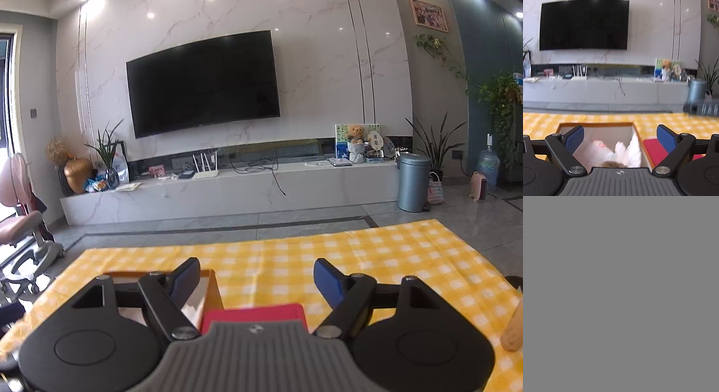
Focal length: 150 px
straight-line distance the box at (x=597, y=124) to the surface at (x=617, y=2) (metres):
1.6
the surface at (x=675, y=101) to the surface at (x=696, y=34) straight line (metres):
1.0
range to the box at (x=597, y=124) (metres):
0.4
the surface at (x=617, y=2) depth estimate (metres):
1.5
